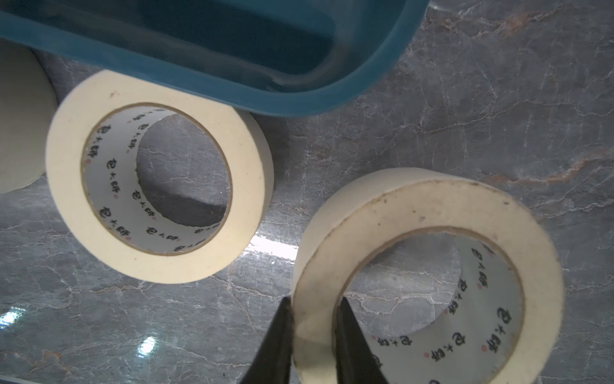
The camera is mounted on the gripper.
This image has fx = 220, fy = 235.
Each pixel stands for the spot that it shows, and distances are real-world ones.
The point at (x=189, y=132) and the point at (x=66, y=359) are 21.1 cm apart.
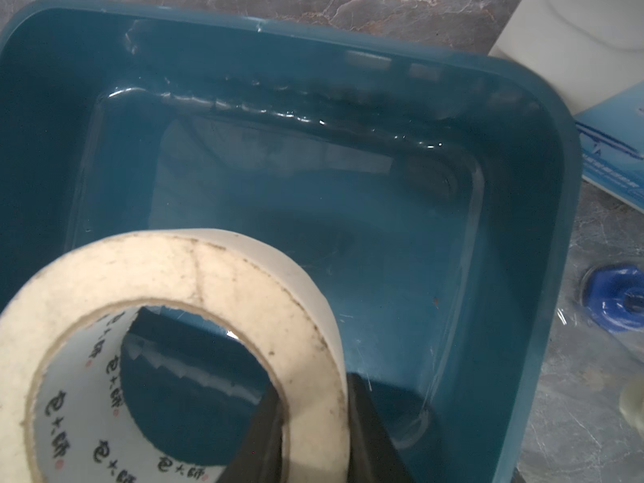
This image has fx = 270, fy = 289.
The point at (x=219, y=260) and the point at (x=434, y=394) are 19.7 cm apart.
